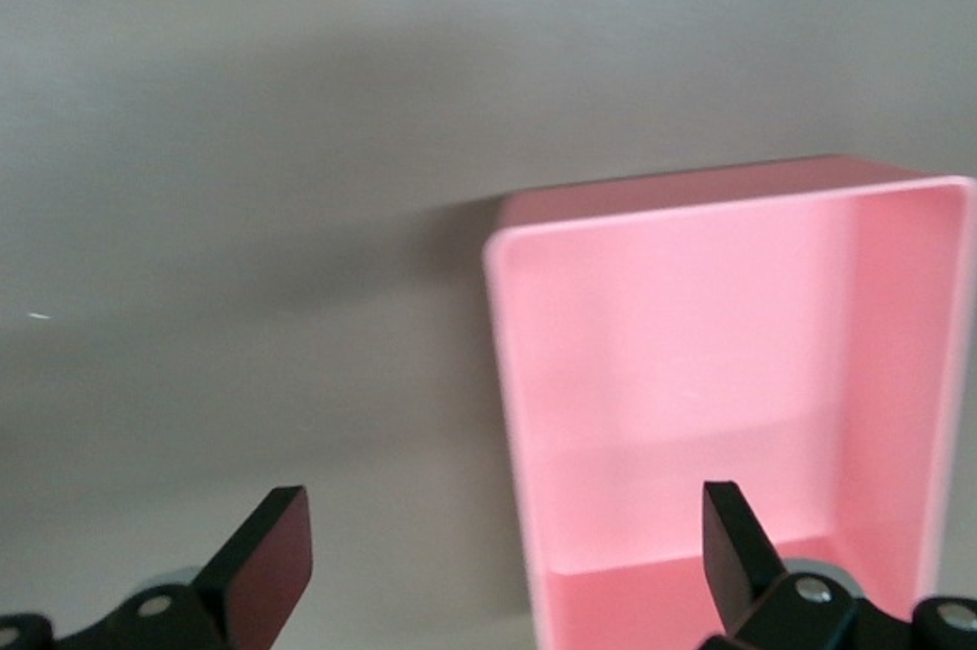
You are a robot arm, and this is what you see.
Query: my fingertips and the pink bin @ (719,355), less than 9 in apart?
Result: no
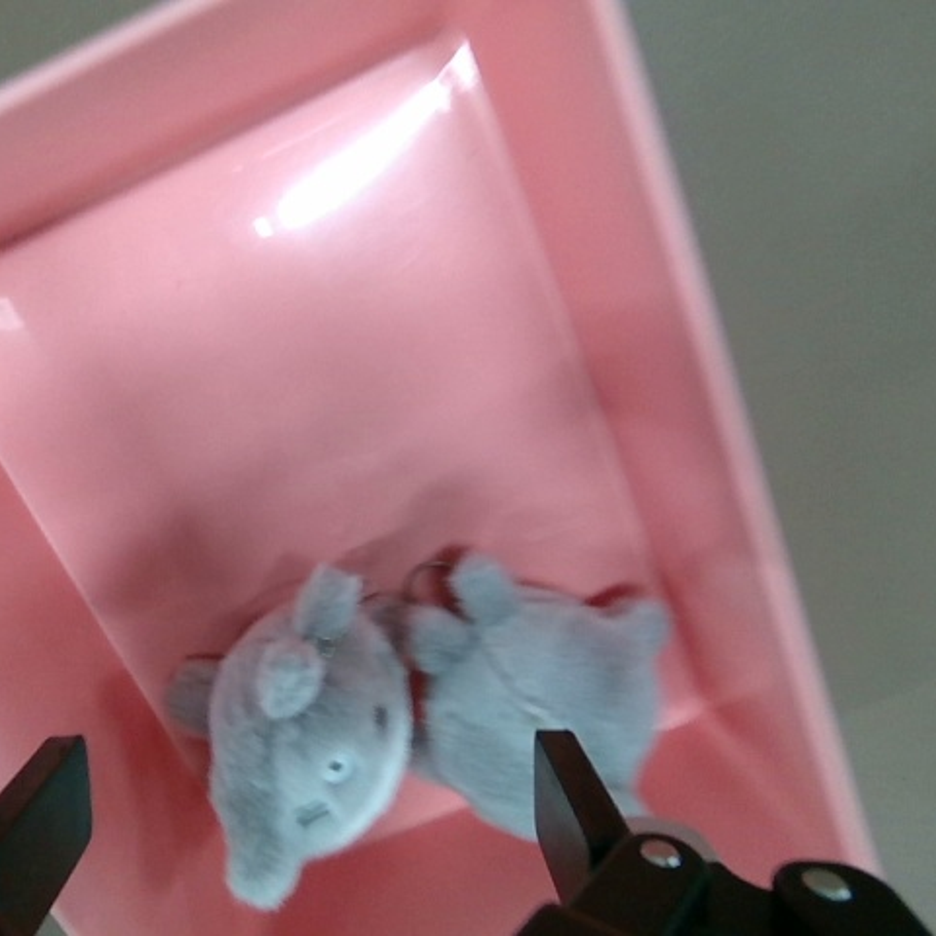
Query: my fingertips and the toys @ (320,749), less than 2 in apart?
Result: no
